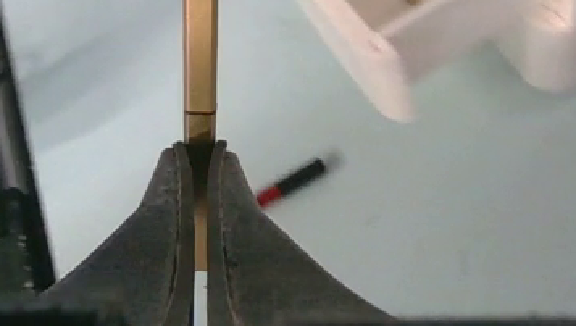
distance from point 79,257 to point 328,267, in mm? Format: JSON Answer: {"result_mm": 198}
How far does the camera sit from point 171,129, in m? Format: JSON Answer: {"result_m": 0.573}
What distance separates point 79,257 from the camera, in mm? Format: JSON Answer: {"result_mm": 546}
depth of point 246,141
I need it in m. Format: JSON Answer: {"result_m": 0.551}
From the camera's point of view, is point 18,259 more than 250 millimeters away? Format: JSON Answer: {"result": true}
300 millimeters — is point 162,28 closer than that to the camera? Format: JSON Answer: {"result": false}
